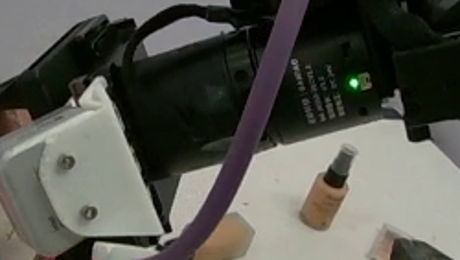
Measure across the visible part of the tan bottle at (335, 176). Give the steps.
True size: about 9.8 cm
Endpoints: (309, 226), (352, 146)
Size in pixels = sqrt((352 - 309)^2 + (226 - 146)^2) = 91 px
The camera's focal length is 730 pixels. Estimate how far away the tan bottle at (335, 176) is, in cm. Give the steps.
Distance from the camera = focal length * true size / size in pixels = 730 * 9.8 / 91 = 78.6 cm
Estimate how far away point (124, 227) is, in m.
0.259
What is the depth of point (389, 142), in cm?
100.1
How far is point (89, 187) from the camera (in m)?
0.250
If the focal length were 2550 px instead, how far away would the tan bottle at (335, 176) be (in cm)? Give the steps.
Distance from the camera = focal length * true size / size in pixels = 2550 * 9.8 / 91 = 274.6 cm
